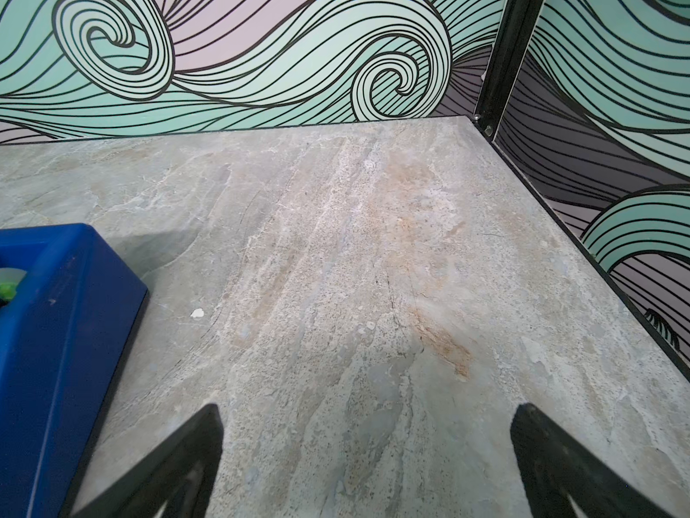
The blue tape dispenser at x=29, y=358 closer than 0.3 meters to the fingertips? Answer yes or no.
yes
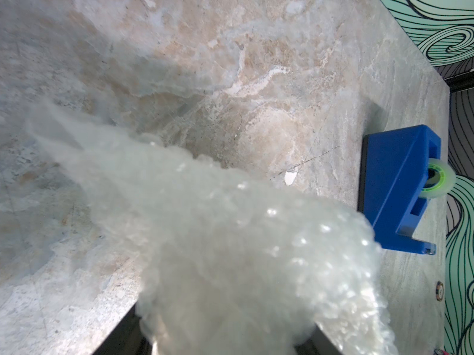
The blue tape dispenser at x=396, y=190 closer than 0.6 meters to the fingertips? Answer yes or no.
yes
